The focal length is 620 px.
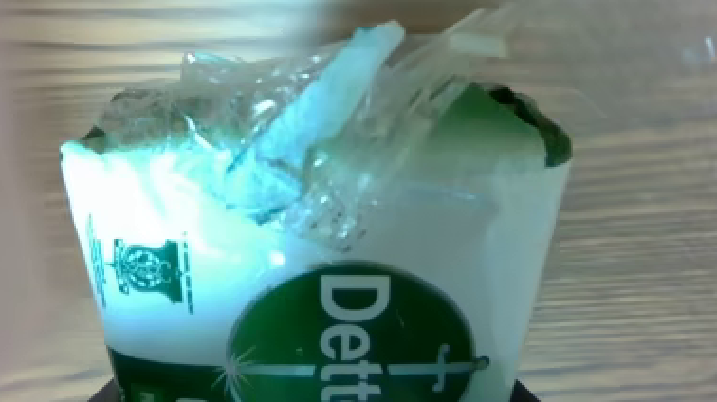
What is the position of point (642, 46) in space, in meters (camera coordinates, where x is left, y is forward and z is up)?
(-0.078, 0.174, 0.043)

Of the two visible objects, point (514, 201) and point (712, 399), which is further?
point (712, 399)

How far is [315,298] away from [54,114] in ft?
0.547

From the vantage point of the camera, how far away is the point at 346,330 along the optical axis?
6.1cm

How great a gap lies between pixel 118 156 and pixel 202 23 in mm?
134

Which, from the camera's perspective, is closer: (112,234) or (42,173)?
(112,234)

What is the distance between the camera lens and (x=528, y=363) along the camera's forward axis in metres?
0.220

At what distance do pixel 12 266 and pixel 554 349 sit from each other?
0.195m

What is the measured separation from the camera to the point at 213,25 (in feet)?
0.582

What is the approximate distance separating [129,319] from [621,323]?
18.7 cm

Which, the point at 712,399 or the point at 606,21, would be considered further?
the point at 712,399

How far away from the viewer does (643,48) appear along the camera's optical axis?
174 mm

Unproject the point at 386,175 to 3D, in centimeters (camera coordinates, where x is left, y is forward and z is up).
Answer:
(-0.2, 5.5, 0.2)

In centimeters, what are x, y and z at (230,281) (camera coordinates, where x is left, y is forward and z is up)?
(1.2, 5.9, -0.8)

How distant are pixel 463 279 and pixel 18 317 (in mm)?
221

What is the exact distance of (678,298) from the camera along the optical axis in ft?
0.675

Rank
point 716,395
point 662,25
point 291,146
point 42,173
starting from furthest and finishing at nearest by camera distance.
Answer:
point 716,395, point 42,173, point 662,25, point 291,146

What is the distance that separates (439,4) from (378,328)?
0.429ft

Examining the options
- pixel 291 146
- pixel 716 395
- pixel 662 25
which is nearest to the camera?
pixel 291 146

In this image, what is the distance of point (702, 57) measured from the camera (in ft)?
0.571

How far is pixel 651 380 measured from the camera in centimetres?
22.0

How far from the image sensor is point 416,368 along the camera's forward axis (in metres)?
0.064

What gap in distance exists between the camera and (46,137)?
195 millimetres
